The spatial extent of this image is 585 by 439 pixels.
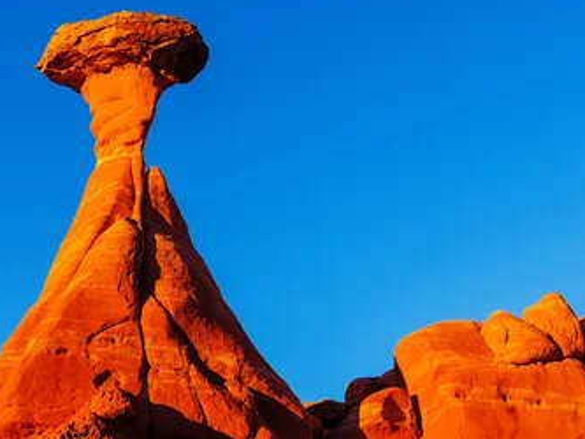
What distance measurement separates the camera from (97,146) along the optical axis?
24768 mm

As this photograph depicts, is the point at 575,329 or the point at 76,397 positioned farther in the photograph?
the point at 575,329

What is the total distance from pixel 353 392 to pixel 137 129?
737cm

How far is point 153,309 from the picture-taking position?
2103 centimetres

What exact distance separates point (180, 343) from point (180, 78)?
6866 millimetres

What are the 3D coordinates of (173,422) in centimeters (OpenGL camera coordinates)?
(-193, -328, -1959)

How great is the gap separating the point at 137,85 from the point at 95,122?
1.19 metres

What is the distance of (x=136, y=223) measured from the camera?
2277 cm

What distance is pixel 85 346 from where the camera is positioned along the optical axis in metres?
19.7

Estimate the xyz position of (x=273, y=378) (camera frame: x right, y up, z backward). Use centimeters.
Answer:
(-35, -288, -2205)

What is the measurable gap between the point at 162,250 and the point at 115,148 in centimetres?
291

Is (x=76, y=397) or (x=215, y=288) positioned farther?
(x=215, y=288)

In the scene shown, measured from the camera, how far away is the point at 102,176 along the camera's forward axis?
24.0 metres

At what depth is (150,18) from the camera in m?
24.6

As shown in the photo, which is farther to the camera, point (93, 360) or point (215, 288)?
point (215, 288)

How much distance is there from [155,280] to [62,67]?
5849mm

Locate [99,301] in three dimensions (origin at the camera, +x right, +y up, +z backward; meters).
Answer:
(-3.28, -1.39, -20.47)

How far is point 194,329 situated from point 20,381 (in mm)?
3645

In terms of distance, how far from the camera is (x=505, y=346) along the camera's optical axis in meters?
23.7

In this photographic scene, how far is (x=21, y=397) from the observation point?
61.5 feet

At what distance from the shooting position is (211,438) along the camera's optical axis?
19845 mm
